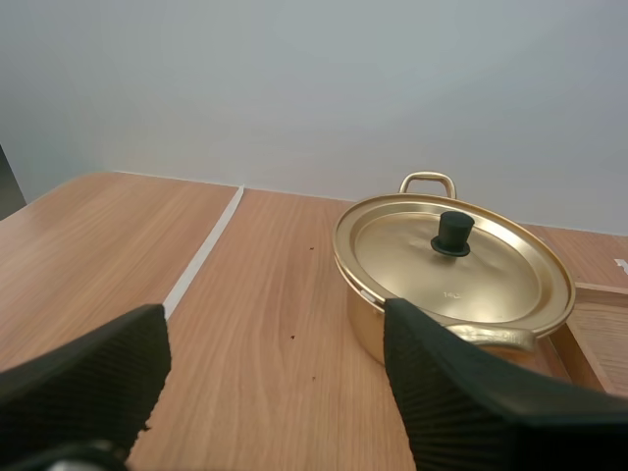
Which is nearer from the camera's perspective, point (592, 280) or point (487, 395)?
point (487, 395)

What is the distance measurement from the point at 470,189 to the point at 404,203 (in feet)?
0.575

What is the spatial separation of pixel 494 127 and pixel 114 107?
44.6 cm

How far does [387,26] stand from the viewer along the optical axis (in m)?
0.381

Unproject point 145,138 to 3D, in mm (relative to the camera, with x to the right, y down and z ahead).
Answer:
(-220, -120, 478)

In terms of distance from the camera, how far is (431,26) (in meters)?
0.376

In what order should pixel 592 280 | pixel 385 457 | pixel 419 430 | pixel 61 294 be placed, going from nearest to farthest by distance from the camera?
1. pixel 419 430
2. pixel 385 457
3. pixel 61 294
4. pixel 592 280

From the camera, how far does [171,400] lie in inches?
9.46

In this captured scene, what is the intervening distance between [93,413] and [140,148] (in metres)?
0.468

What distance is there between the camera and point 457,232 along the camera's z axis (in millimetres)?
264

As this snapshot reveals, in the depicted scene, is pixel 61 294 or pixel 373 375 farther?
pixel 61 294

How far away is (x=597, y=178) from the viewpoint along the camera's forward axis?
44.1 cm

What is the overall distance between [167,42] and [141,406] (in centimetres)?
41.8

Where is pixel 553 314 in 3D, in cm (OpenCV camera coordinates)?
(14.5, 5.0, 23.5)

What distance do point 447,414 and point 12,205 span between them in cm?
65.4

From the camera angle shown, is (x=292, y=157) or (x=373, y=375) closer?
(x=373, y=375)

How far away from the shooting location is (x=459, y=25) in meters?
0.373

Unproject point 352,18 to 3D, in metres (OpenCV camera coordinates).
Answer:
(0.032, -0.217, 0.379)

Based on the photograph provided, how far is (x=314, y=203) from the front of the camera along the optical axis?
483 millimetres

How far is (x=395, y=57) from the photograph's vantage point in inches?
15.55

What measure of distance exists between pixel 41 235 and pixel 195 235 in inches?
5.85

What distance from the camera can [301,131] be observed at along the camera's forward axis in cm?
45.2

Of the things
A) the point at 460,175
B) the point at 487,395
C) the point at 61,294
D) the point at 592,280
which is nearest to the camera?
the point at 487,395
